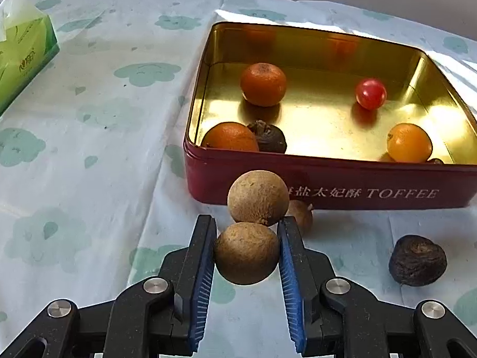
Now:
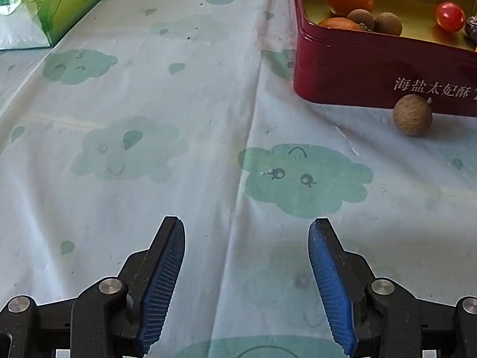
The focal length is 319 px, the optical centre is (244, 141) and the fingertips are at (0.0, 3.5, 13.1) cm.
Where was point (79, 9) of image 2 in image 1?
[19, 82]
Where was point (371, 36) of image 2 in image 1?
[248, 155]
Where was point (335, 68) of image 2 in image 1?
[219, 176]
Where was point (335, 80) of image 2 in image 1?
[221, 184]
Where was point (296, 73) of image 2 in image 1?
[188, 175]
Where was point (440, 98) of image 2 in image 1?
[327, 199]
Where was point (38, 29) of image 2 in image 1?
out of view
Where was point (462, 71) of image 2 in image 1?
[357, 172]
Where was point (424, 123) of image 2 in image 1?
[301, 230]
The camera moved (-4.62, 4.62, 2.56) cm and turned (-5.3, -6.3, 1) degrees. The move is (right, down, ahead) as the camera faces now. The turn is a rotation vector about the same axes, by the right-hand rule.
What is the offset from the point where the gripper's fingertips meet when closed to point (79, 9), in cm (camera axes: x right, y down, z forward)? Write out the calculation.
Same point in image 1: (19, 82)
Lens distortion: too large to triangulate
Depth: about 26.4 cm
Right of the camera: about -16.3 cm
Down from the camera: about -13.0 cm
From the fingertips = (right, down, depth) - fingertips = (-16.3, -13.0, 26.4) - (0.0, 3.5, 13.1) = (-16.3, -16.5, 13.3) cm
Between the fingers? no
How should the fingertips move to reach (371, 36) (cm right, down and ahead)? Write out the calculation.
Same point in image 1: (248, 155)
Lens distortion: too large to triangulate
Depth: about 15.3 cm
Right of the camera: about 6.7 cm
Down from the camera: about -5.6 cm
From the fingertips = (right, down, depth) - fingertips = (6.7, -5.6, 15.3) - (0.0, 3.5, 13.1) = (6.7, -9.1, 2.2) cm
Between the fingers? no
